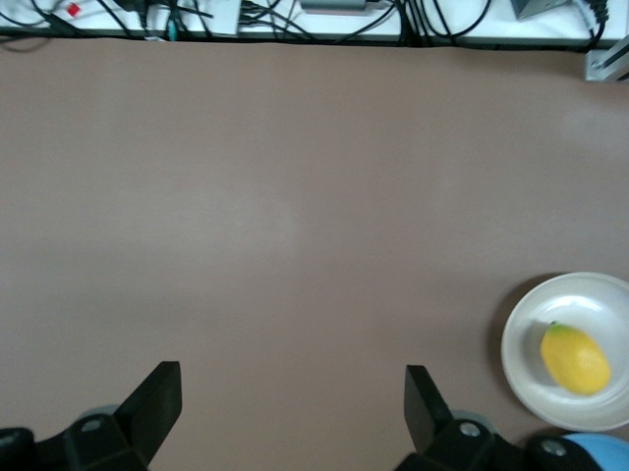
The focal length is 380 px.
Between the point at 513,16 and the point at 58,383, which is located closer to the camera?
the point at 513,16

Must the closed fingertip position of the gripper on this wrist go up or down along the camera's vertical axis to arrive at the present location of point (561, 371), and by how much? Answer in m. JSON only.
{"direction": "down", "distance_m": 0.092}

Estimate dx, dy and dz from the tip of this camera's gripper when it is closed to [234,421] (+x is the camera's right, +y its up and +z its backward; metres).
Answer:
(-0.109, -0.199, -0.380)

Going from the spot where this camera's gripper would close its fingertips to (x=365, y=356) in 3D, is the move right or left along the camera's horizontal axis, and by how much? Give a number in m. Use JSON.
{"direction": "right", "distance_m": 0.076}

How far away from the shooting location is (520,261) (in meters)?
0.510

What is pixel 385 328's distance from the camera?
20.72 inches

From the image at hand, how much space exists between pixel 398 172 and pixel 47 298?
1.853 ft

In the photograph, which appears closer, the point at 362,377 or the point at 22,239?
the point at 362,377

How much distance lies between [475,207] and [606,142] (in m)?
0.192

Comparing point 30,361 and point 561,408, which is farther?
point 30,361

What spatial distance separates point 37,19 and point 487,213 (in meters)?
0.755

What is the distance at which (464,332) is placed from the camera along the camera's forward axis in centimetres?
51.4

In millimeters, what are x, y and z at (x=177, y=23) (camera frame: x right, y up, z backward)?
(-214, 331, -576)

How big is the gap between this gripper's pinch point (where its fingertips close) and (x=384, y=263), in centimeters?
38.2

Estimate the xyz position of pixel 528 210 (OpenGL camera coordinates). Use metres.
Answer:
(0.285, 0.040, -0.512)

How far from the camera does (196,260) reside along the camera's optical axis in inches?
22.05

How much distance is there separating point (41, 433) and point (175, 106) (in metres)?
0.538

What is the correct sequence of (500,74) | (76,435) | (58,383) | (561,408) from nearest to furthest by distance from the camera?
(76,435) → (561,408) → (500,74) → (58,383)

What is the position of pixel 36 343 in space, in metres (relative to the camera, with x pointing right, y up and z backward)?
(-0.433, -0.161, -0.583)

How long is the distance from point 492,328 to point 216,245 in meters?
0.402

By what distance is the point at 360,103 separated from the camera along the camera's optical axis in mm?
544

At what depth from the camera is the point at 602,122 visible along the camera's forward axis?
50.7 centimetres

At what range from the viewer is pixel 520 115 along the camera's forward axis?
20.43 inches

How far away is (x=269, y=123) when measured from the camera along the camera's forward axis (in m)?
0.557

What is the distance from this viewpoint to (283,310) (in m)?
0.543

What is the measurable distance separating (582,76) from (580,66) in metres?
0.014

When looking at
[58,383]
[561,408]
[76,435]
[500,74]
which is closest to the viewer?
[76,435]
